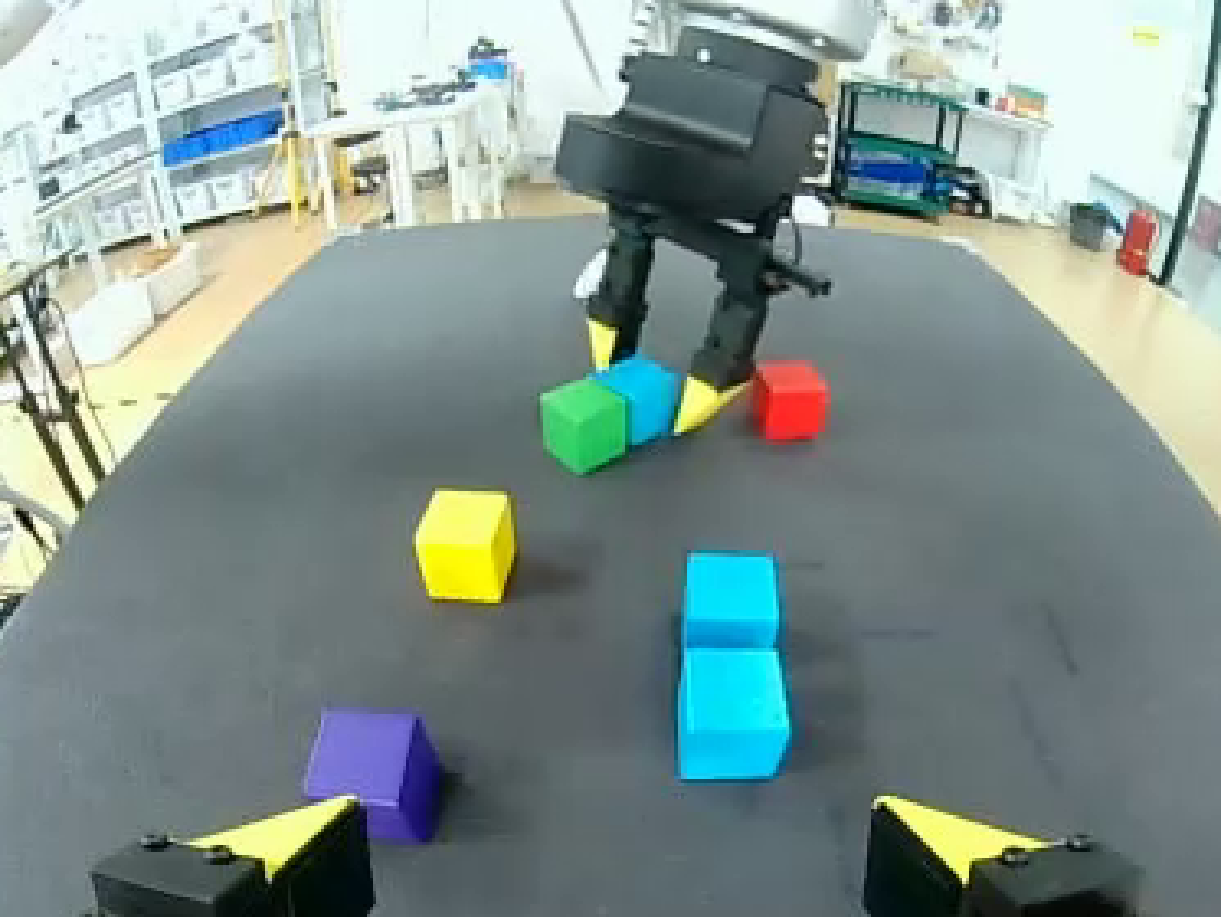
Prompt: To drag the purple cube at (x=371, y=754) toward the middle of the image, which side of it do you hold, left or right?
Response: Right.

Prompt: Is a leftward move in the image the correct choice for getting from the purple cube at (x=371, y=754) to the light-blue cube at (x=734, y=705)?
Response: No.

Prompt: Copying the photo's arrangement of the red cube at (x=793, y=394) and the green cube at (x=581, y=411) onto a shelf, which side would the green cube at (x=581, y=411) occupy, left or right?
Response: Left.

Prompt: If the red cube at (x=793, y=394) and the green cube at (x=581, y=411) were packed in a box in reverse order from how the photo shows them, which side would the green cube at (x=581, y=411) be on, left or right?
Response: Right.

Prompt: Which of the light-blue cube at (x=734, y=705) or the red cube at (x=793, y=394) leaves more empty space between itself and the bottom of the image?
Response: The red cube.

